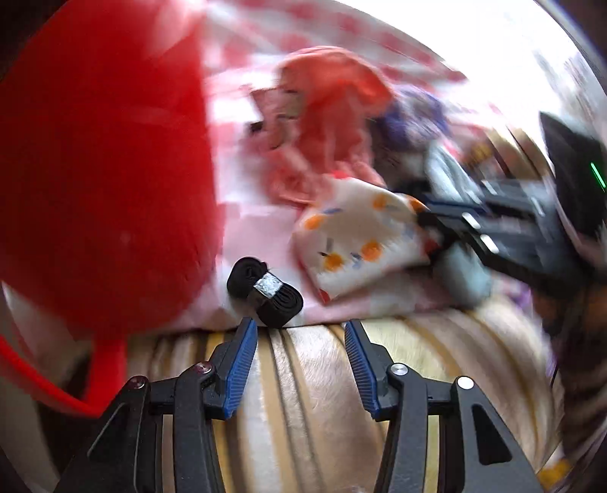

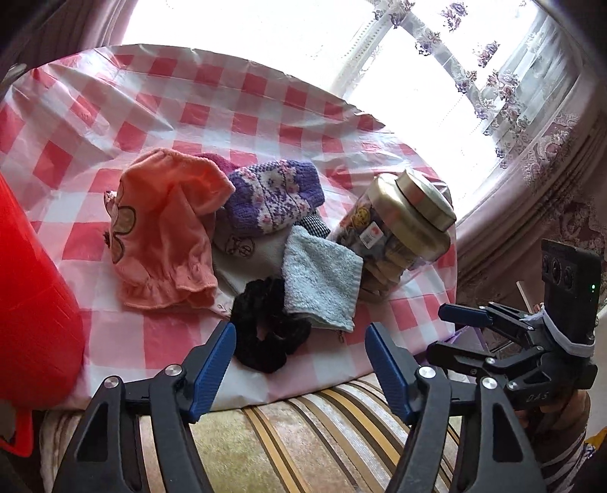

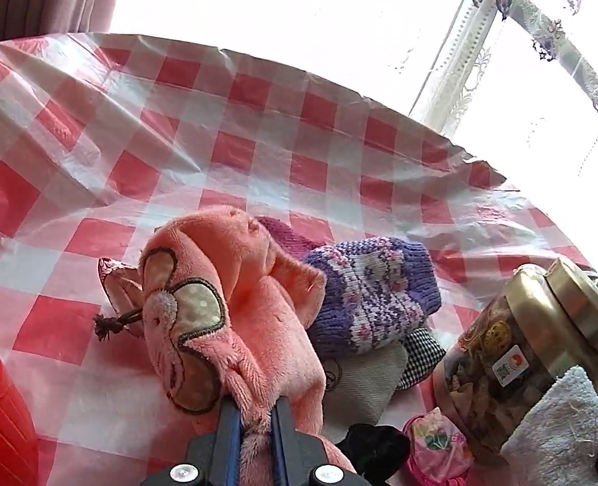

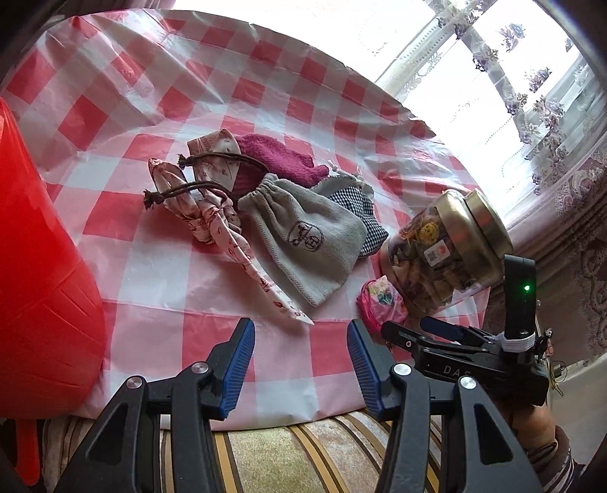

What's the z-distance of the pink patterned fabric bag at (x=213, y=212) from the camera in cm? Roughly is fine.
~18 centimetres

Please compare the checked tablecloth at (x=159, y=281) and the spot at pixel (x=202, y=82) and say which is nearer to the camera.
the checked tablecloth at (x=159, y=281)

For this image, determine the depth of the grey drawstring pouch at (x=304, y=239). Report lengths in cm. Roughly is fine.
~22 centimetres

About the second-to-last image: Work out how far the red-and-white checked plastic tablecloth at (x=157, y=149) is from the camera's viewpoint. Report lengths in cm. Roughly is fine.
~40 centimetres

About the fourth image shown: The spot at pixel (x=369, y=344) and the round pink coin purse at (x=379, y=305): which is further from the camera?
the round pink coin purse at (x=379, y=305)

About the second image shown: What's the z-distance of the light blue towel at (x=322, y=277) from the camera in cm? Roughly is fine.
~26 centimetres

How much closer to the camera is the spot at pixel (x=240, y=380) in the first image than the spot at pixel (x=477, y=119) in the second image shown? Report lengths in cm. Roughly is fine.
54 centimetres

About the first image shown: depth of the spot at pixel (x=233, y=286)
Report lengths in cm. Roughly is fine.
~13 centimetres

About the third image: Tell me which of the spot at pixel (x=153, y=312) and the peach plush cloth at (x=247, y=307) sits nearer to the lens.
the spot at pixel (x=153, y=312)

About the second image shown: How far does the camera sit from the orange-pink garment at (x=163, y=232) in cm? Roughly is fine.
~19 centimetres

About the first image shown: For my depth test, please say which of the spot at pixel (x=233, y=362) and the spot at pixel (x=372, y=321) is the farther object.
the spot at pixel (x=372, y=321)

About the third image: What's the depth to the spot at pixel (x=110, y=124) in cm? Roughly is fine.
~35 centimetres

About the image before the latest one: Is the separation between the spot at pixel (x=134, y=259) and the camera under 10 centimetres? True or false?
false

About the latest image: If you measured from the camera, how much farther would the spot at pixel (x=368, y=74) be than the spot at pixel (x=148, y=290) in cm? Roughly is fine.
~30 centimetres

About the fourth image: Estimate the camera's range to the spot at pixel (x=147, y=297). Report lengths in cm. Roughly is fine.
~15 centimetres

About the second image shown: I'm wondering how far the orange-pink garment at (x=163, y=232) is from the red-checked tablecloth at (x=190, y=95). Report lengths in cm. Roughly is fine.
~39 centimetres

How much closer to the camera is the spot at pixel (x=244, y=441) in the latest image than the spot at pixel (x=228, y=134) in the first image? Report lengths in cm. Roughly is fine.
6 centimetres

